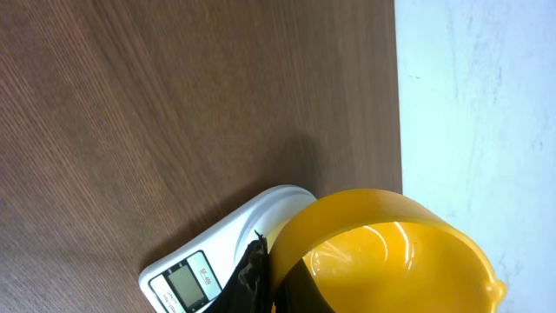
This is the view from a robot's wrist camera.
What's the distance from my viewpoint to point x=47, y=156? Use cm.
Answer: Estimated at 20.4 cm.
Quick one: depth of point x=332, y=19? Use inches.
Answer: Somewhere near 14.3 in.
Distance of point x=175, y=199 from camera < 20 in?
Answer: Yes.
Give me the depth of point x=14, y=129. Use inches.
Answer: Its depth is about 7.5 in.
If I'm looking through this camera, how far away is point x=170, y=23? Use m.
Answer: I'd say 0.240 m.
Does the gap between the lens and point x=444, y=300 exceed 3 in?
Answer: Yes.
